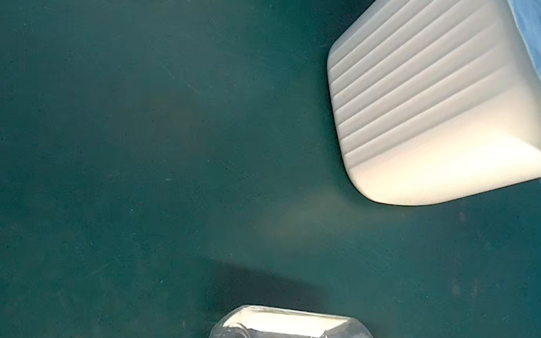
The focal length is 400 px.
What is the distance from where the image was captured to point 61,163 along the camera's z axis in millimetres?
275

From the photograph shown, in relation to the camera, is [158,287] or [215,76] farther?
[215,76]

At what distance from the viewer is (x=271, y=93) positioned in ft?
1.338

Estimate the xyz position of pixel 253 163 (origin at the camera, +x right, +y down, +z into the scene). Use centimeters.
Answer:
(-1.6, -0.2, 36.8)

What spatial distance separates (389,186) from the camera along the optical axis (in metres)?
0.410

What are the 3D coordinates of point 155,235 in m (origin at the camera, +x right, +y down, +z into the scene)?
(-0.087, 0.048, 0.298)

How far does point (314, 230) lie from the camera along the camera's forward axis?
0.390m

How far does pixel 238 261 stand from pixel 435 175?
20.0cm

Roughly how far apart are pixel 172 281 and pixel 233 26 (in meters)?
0.239

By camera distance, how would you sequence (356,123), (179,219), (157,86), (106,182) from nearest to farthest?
1. (106,182)
2. (179,219)
3. (157,86)
4. (356,123)

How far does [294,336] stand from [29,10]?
0.949ft

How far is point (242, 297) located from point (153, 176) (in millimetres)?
117

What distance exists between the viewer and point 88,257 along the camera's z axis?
0.879ft

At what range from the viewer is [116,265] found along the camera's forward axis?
276 millimetres

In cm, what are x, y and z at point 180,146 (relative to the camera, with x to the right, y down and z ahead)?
(-7.5, -1.6, 33.1)

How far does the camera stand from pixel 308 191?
39.9cm

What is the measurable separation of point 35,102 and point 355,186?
0.309m

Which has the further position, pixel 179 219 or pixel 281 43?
pixel 281 43

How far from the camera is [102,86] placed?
1.010ft

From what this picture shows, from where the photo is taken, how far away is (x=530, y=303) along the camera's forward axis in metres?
0.598

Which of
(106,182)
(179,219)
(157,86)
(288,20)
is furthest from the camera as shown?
(288,20)

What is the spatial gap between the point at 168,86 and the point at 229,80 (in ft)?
0.209

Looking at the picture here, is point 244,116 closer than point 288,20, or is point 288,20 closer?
point 244,116
